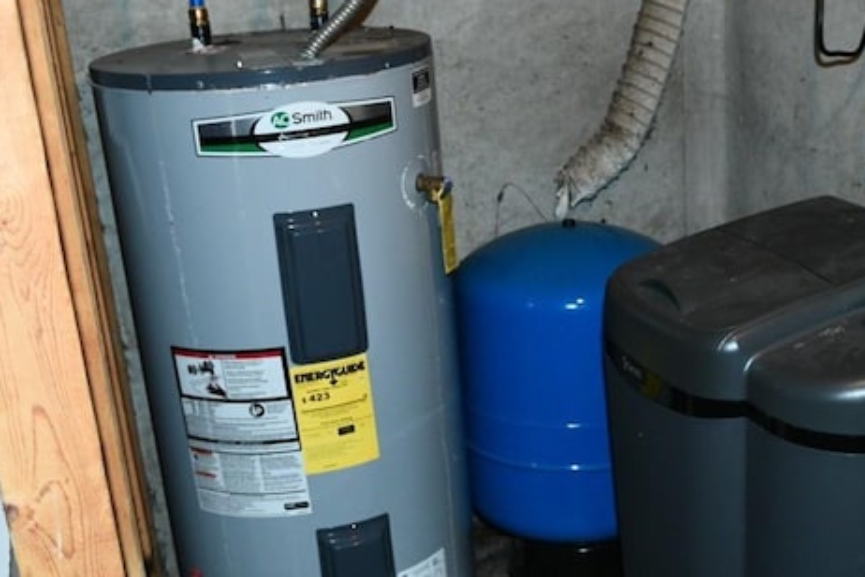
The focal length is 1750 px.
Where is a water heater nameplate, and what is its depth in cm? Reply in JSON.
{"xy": [294, 130], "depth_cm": 267.8}
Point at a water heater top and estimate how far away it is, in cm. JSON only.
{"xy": [257, 60], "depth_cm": 272.1}
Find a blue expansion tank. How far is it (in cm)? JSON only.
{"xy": [542, 399], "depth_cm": 317.8}
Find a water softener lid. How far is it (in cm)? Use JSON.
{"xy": [762, 287], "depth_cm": 248.3}
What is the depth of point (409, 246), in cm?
286.2
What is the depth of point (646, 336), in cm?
250.1
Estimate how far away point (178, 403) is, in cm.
287.5
